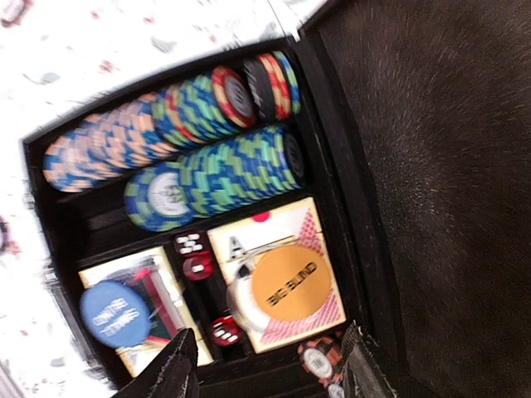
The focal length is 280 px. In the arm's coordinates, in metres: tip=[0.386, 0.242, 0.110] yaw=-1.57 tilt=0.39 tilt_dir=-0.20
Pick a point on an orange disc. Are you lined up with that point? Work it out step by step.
Orange disc: at (290, 282)
Spot straight below the gripper: (261, 282)
Offset right in the picture ≈ 0.017 m
Offset up in the picture ≈ -0.001 m
Picture right, in the arm's axes = (cos(yaw), sin(yaw)) = (cos(-1.57), sin(-1.57)) = (0.001, -1.000)
Picture up, in the arm's axes = (-sin(yaw), cos(yaw)) = (1.000, 0.001)
Move = offset right * picture right + offset up * picture up = 0.017 * (0.001, -1.000) + (-0.001) * (1.000, 0.001) = (-0.001, -0.017) m
Target = tip + move = (0.386, 0.242) + (-0.001, -0.017) = (0.385, 0.225) m
Length of the move = sqrt((-0.001)^2 + (-0.017)^2) = 0.017 m
Lined up (within 0.02 m)? 0.017 < 0.02, so yes
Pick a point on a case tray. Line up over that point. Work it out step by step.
Case tray: at (270, 365)
Spot straight below the gripper: (261, 282)
Offset right in the picture ≈ 0.006 m
Offset up in the picture ≈ -0.085 m
Picture right, in the arm's axes = (cos(yaw), sin(yaw)) = (cos(-1.57), sin(-1.57)) = (0.001, -1.000)
Picture up, in the arm's axes = (-sin(yaw), cos(yaw)) = (1.000, 0.001)
Move = offset right * picture right + offset up * picture up = 0.006 * (0.001, -1.000) + (-0.085) * (1.000, 0.001) = (-0.085, -0.006) m
Target = tip + move = (0.386, 0.242) + (-0.085, -0.006) = (0.301, 0.236) m
Length of the move = sqrt((-0.085)^2 + (-0.006)^2) = 0.085 m
Already lined up (within 0.02 m)? 0.085 >= 0.02, so no
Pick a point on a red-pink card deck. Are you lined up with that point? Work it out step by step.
Red-pink card deck: at (314, 225)
Spot straight below the gripper: (261, 282)
Offset right in the picture ≈ 0.034 m
Offset up in the picture ≈ 0.029 m
Picture right, in the arm's axes = (cos(yaw), sin(yaw)) = (cos(-1.57), sin(-1.57)) = (0.001, -1.000)
Picture up, in the arm's axes = (-sin(yaw), cos(yaw)) = (1.000, 0.001)
Move = offset right * picture right + offset up * picture up = 0.034 * (0.001, -1.000) + 0.029 * (1.000, 0.001) = (0.029, -0.034) m
Target = tip + move = (0.386, 0.242) + (0.029, -0.034) = (0.415, 0.208) m
Length of the move = sqrt(0.029^2 + (-0.034)^2) = 0.045 m
Lined up (within 0.02 m)? 0.045 >= 0.02, so no
